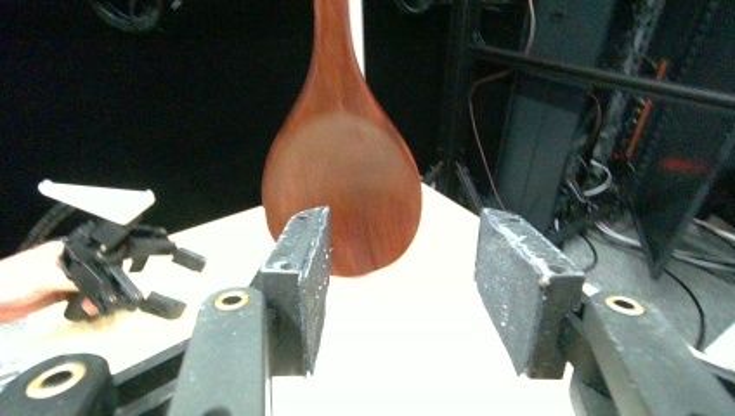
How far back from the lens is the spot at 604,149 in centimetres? 147cm
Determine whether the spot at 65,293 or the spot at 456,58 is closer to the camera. The spot at 65,293
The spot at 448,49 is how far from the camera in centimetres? 128cm
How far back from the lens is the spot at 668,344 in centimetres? 6cm
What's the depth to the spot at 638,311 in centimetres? 6cm
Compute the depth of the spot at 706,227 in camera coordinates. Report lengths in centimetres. 160cm
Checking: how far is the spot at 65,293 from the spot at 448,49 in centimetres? 124cm
